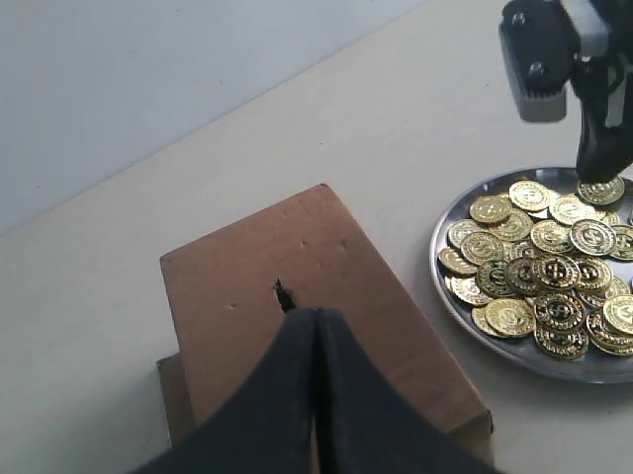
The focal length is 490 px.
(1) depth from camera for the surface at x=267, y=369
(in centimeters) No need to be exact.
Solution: Approximately 9 centimeters.
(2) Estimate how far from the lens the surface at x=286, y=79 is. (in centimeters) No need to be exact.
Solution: Roughly 67 centimeters.
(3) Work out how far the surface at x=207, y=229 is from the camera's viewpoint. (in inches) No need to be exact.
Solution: It's about 20 inches away.
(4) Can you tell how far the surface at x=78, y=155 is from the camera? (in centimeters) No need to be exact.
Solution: 58 centimeters from the camera.
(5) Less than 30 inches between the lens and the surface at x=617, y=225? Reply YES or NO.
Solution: YES
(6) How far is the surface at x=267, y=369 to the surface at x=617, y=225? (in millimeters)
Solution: The distance is about 398 millimeters.
